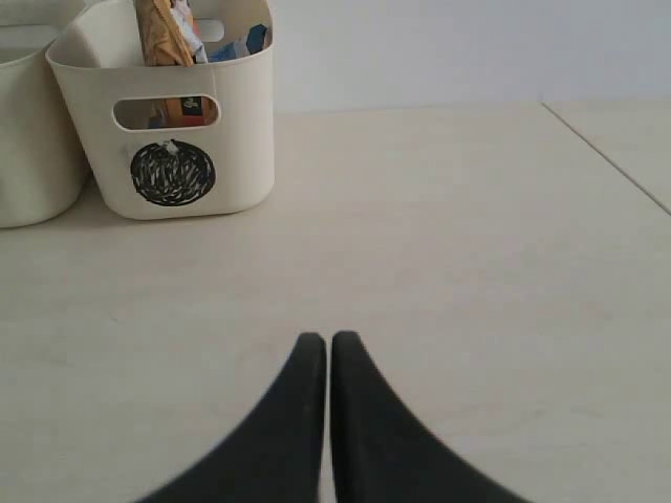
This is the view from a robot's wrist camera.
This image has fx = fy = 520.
Measured from the camera, is the table @ (608, 156) farther than the spot at pixel (454, 473)? Answer: Yes
what depth is the circle bin @ (246, 125) at Answer: 0.432 m
From the camera's viewpoint, is the spot at pixel (363, 24) closer in than the spot at pixel (483, 302)? Answer: No
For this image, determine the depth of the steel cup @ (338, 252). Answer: No steel cup visible
